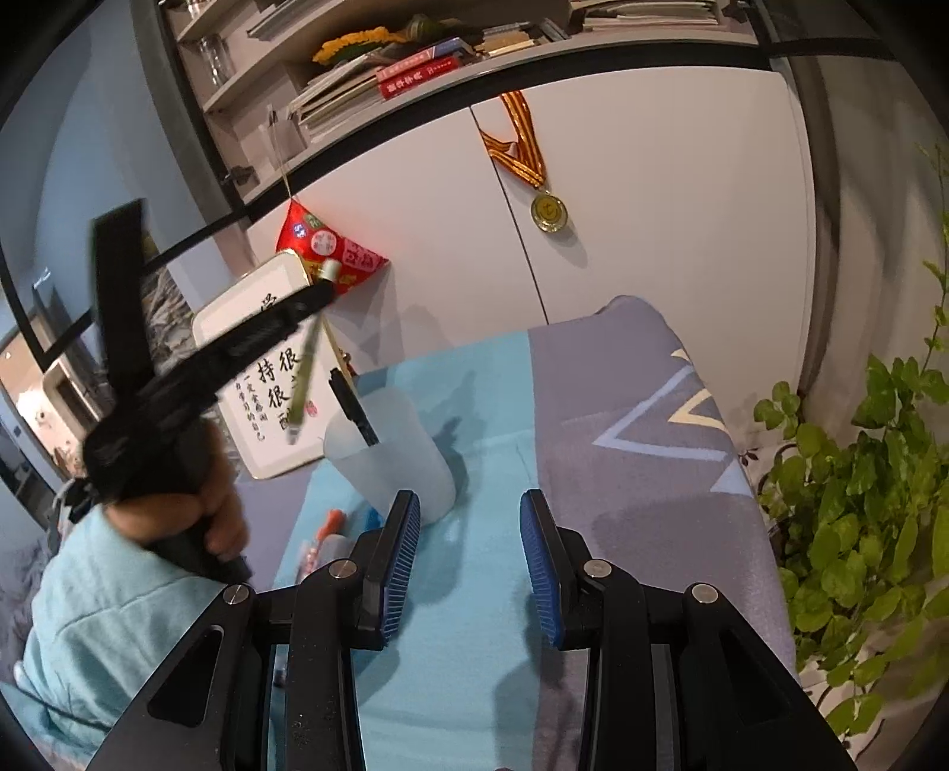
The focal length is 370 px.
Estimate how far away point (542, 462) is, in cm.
29.0
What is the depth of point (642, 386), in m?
0.307
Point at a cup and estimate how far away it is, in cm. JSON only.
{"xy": [404, 469], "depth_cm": 24.7}
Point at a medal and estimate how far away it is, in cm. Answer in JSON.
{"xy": [549, 211], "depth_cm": 47.7}
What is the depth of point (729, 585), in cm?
15.8
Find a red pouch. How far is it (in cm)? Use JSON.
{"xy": [333, 249], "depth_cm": 52.2}
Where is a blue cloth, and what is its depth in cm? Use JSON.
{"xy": [493, 404], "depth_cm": 37.1}
